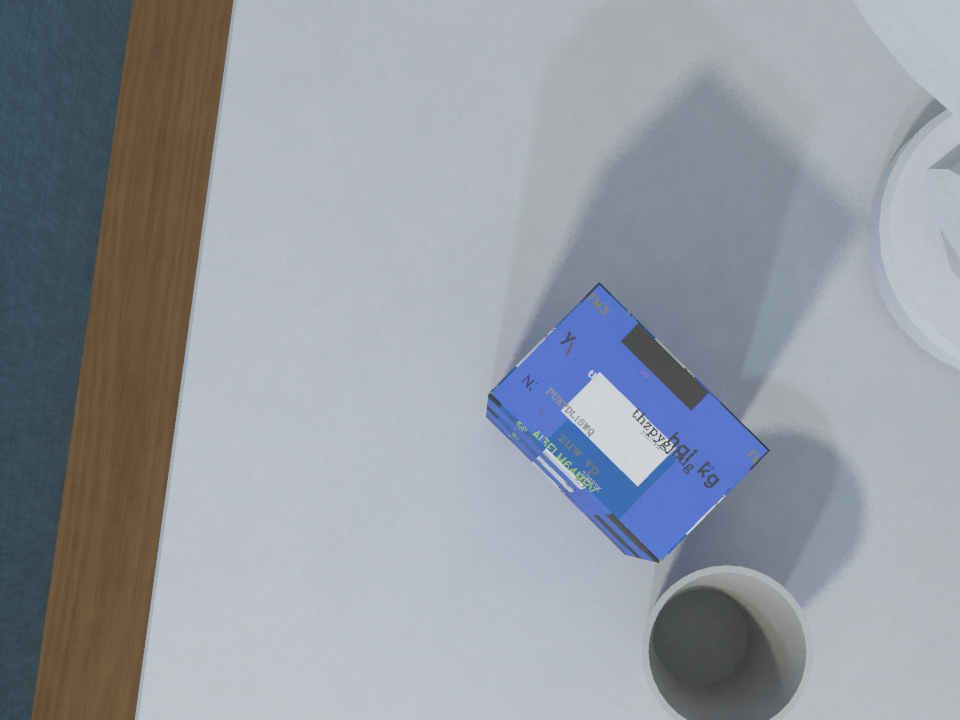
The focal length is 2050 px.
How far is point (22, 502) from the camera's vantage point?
155.3cm

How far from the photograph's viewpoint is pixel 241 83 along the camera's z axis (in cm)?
100.7

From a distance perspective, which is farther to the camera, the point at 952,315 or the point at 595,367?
the point at 952,315

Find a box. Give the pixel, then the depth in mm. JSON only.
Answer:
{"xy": [623, 428], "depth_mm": 809}

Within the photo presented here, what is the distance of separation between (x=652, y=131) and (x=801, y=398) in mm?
150

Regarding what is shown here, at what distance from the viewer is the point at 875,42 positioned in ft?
3.312

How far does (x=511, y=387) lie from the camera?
31.89 inches

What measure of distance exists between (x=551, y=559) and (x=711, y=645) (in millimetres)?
87

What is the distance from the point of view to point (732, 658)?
3.221 ft

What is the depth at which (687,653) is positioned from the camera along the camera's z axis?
98.2cm

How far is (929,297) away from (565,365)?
237 millimetres

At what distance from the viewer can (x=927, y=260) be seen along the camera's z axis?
96.6cm

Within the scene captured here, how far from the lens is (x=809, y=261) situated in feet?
3.284

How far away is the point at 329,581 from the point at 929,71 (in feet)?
1.309

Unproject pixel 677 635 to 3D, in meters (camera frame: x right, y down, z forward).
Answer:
(0.095, 0.132, 0.983)

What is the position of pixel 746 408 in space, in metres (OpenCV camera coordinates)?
(0.130, 0.024, 0.995)

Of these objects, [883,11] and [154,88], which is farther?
[154,88]

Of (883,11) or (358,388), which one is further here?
(358,388)
